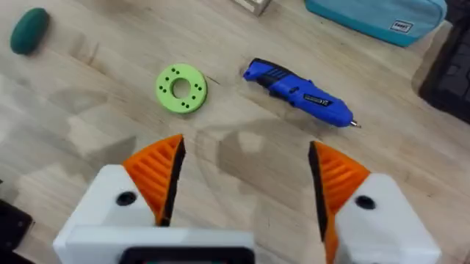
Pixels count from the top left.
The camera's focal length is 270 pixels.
Operator: How long is it, the blue screwdriver at column 298, row 92?
Robot: 0.200 m.
Operator: Find the distance between the blue screwdriver at column 298, row 92 and the camera.
Robot: 0.459 m.
Operator: Before I do anything, I need to know how wide the blue screwdriver at column 298, row 92 is.
Robot: 0.052 m.
Operator: How far away does the dark green vegetable at column 30, row 31 sit from the point where this was shot?
Robot: 0.465 m.
